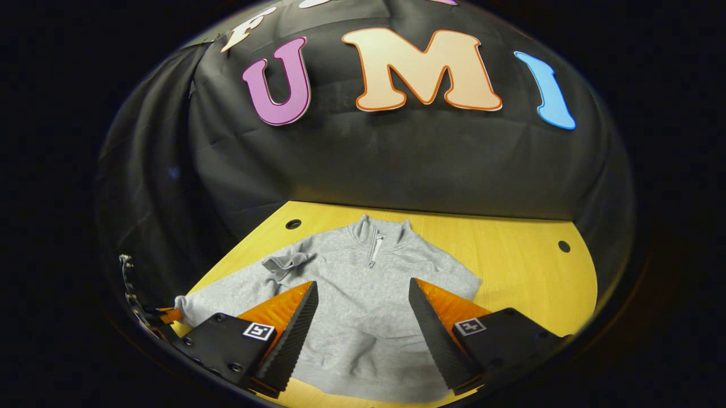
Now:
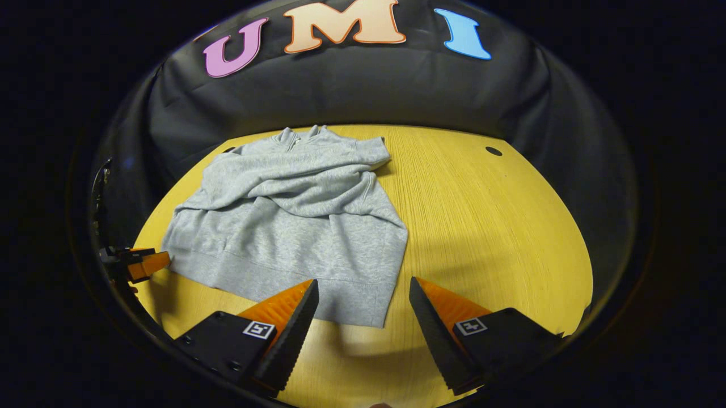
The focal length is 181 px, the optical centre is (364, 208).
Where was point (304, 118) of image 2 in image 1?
[383, 199]
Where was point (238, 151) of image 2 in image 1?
[310, 241]
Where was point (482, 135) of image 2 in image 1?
[556, 221]
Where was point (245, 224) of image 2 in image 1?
[343, 365]
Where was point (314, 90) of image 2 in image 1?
[397, 169]
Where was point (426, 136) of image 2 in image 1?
[511, 237]
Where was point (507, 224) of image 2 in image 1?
hidden
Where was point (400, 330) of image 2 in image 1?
out of view
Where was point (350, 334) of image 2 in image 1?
out of view
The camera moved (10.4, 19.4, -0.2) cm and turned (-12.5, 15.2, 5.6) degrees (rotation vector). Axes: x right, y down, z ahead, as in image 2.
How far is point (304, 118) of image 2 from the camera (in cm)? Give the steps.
Match in image 1: (383, 199)
Lens distortion: too large to triangulate
Depth by eye ≈ 50.5 cm
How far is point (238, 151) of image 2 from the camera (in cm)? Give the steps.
Match in image 1: (310, 241)
Lens distortion: too large to triangulate
Depth by eye ≈ 37.7 cm
